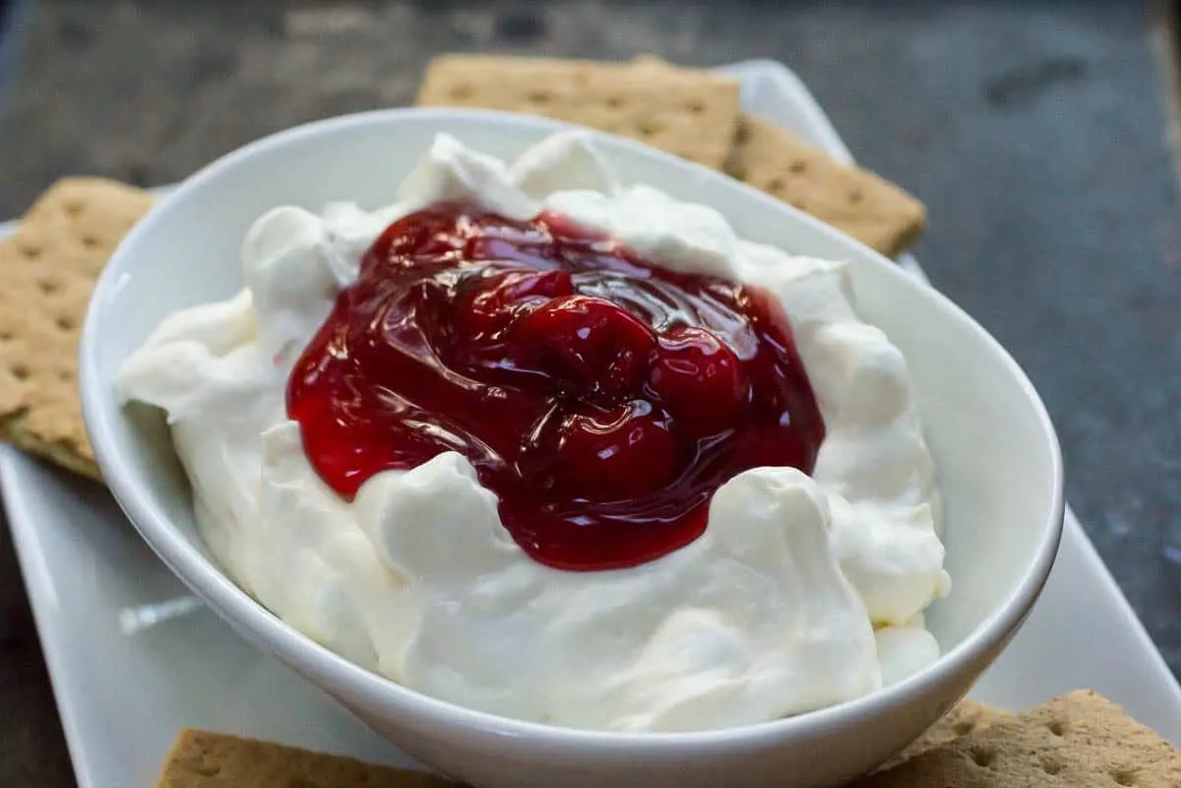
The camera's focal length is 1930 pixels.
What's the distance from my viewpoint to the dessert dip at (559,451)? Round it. The dessert dip at (559,451) sits about 27 cm away.
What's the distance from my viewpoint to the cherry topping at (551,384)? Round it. The cherry topping at (551,384) sits about 28 cm away.
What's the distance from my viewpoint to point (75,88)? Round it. Point (75,88) sits about 50 cm away.
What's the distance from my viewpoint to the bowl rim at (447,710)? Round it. The bowl rim at (447,710) sits about 25 cm away.
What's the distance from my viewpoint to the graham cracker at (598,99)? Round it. The graham cracker at (598,99) sits about 40 cm away.
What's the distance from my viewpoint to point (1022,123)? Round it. Point (1022,123) sits about 50 cm away.
